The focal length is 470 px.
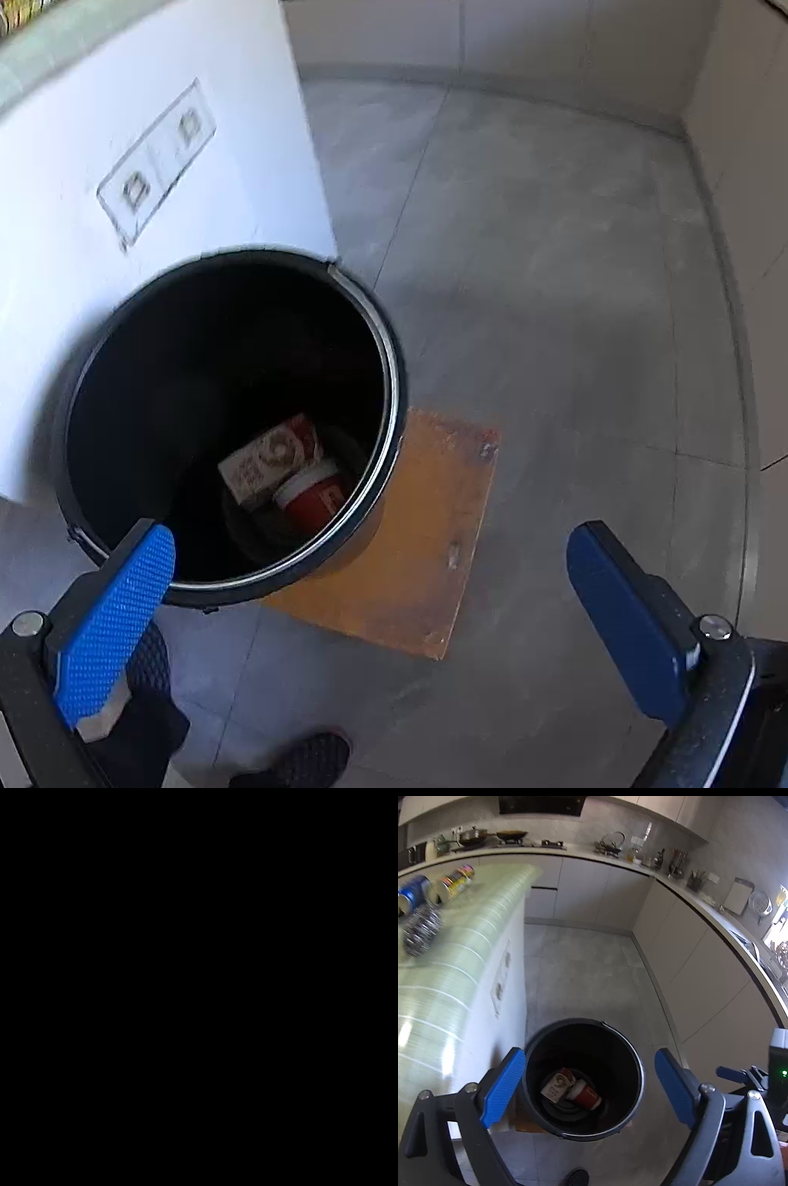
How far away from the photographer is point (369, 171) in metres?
1.280

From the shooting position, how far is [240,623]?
790 mm

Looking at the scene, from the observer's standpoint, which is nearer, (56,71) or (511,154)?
(56,71)

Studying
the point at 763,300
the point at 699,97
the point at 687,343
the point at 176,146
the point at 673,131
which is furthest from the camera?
the point at 673,131

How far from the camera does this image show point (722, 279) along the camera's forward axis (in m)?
1.061

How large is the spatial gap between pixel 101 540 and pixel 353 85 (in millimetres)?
1823

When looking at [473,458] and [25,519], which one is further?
[25,519]

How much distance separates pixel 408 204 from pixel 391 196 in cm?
5.9

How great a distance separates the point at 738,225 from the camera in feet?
3.072

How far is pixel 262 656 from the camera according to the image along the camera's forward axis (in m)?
0.762

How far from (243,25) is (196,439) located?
1.607 feet

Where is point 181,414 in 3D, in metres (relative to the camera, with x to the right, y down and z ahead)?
(-0.189, 0.019, 0.390)

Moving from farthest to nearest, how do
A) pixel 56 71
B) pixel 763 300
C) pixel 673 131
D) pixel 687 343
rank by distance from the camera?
pixel 673 131 → pixel 687 343 → pixel 763 300 → pixel 56 71

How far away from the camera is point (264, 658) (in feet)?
2.495

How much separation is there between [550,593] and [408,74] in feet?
5.661

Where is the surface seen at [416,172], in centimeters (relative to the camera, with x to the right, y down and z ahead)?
(7.2, -64.3, 126.8)

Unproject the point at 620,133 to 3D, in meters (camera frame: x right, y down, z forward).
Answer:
(0.816, -0.913, 1.347)

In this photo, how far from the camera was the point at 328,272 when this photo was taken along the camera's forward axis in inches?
11.45

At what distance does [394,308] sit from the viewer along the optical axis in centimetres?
106.2

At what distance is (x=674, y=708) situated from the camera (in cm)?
5.6

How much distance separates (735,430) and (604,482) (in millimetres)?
387

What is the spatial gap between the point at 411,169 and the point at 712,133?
979mm

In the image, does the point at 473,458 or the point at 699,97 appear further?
the point at 699,97
